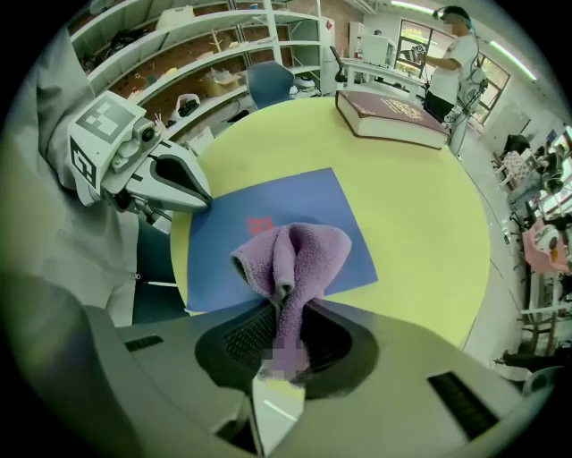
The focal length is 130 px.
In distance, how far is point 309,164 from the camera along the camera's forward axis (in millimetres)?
188

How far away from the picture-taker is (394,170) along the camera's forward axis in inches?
6.53

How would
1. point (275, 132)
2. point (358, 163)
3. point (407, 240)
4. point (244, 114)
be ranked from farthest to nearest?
point (244, 114), point (275, 132), point (358, 163), point (407, 240)

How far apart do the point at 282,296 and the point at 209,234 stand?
0.130 metres

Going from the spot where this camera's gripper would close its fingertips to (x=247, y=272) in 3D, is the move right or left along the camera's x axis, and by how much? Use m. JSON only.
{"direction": "left", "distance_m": 0.025}

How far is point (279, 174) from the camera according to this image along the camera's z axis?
0.187 meters

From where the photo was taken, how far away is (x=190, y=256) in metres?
0.157

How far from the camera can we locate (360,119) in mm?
171

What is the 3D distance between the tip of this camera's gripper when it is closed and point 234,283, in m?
0.060

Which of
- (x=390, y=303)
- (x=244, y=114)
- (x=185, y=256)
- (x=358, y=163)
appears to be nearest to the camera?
(x=390, y=303)

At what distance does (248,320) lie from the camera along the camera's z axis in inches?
2.55

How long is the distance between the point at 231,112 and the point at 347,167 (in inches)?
89.09

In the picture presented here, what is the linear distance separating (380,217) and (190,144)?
1626 mm

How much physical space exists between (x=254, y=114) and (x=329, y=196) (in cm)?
33.0

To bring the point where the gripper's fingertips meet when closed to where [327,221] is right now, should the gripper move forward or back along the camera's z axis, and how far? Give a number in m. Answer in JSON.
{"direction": "forward", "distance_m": 0.042}

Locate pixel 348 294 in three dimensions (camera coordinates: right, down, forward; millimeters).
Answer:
(58, 63, 117)

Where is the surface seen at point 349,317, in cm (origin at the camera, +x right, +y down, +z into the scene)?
(3.4, 4.9, 6.4)

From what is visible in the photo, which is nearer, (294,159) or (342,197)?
(342,197)

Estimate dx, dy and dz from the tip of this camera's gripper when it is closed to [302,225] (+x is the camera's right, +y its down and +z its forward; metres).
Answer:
(0.020, -0.057, 0.018)

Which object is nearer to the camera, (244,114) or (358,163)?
(358,163)

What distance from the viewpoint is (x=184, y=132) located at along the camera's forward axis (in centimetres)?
119.6

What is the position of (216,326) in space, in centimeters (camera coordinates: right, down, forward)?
(-3.5, 4.7, 5.3)

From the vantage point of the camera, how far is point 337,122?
230mm

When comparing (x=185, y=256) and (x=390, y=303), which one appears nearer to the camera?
(x=390, y=303)

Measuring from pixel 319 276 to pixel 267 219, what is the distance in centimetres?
9.1

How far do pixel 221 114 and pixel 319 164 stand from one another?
217.4 centimetres

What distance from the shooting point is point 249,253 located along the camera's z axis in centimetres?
10.5
